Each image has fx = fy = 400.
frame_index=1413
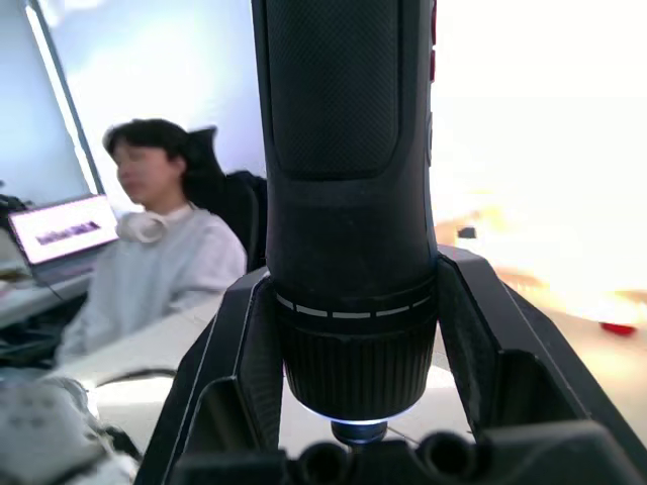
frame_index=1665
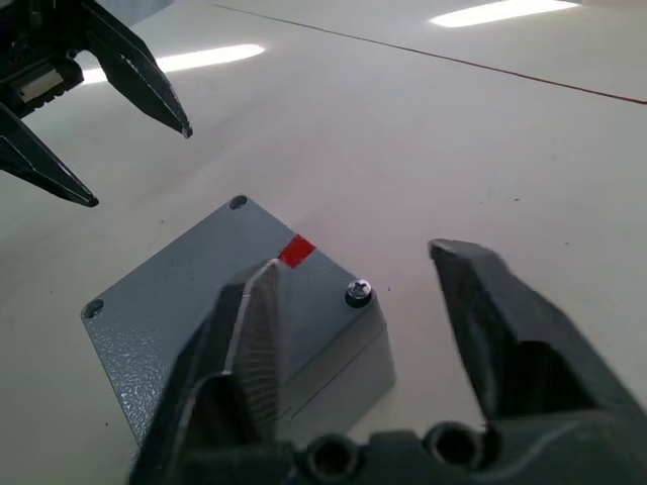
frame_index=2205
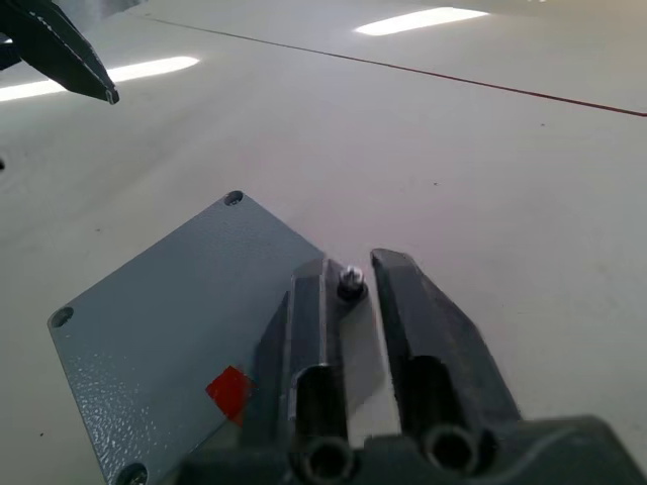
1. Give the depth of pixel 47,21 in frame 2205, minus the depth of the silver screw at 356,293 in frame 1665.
0.032 m
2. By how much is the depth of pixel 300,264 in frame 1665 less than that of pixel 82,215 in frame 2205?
0.122 m
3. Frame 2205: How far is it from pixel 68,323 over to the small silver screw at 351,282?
About 0.085 m
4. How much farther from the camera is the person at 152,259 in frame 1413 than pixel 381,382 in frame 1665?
0.773 m
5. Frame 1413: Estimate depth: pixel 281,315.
About 0.086 m
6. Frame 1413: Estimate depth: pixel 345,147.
About 0.069 m
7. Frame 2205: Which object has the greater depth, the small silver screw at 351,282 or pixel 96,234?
Pixel 96,234
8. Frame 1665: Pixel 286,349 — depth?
About 0.106 m
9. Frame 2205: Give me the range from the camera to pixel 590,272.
About 0.149 m
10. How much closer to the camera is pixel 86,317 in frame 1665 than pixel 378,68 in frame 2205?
0.172 m
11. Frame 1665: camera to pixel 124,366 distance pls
About 0.113 m
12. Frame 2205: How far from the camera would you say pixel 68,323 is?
About 0.116 m
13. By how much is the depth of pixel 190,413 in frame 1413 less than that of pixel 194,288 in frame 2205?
0.058 m
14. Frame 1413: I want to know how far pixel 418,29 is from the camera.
About 0.065 m
